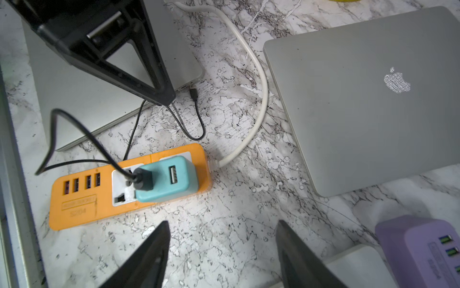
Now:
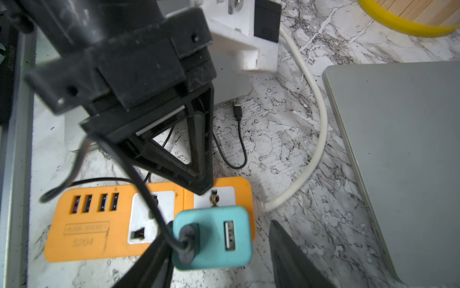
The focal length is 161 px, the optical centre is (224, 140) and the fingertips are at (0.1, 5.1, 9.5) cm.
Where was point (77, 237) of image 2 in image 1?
[73, 209]
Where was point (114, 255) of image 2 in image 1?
[104, 216]
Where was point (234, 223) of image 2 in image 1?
[176, 166]
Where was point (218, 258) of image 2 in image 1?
[166, 189]
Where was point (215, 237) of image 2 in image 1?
[163, 177]
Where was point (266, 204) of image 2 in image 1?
[220, 161]
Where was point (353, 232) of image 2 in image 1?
[289, 170]
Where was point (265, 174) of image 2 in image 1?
[221, 140]
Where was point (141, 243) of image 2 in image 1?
[123, 203]
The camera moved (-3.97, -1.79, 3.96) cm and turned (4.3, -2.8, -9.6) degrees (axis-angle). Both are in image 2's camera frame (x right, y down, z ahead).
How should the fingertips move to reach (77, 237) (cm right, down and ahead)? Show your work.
Match in image 1: (73, 209)
Lens distortion: small
Corrected for the turn = (73, 209) rotated by (-4.3, 2.8, 9.6) degrees = (73, 195)
Parallax in y = 195 - 237 = -42 px
Pixels from centre = 195 - 140 = 55 px
Depth = (focal length * move down - pixels from centre * move ahead) / parallax = (161 * (-1.79) - 55 * 3.96) / (-42) = (-288.19 - 217.8) / (-42) = -505.99 / (-42) = 12.0 cm
Right of the camera ~ -11.0 cm
Down from the camera ~ 6.8 cm
From the fingertips = (right, down, depth) - fingertips = (-11.0, 6.8, 12.0) - (0.1, 5.1, 9.5) = (-11.1, 1.7, 2.5) cm
If I closed now, would that point be between the fingertips? no
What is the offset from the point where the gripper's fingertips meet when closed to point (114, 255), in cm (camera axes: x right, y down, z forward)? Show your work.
Match in image 1: (104, 216)
Lens distortion: small
Corrected for the turn = (104, 216) rotated by (-4.3, 2.8, 9.6) degrees = (100, 207)
Parallax in y = 207 - 255 = -48 px
Pixels from centre = 207 - 140 = 67 px
Depth = (focal length * move down - pixels from centre * move ahead) / parallax = (161 * (-1.79) - 67 * 3.96) / (-48) = (-288.19 - 265.32) / (-48) = -553.51 / (-48) = 11.5 cm
Right of the camera ~ -7.9 cm
Down from the camera ~ 7.7 cm
From the fingertips = (right, down, depth) - fingertips = (-7.9, 7.7, 11.5) - (0.1, 5.1, 9.5) = (-8.0, 2.6, 2.0) cm
If I closed now, would that point be between the fingertips? no
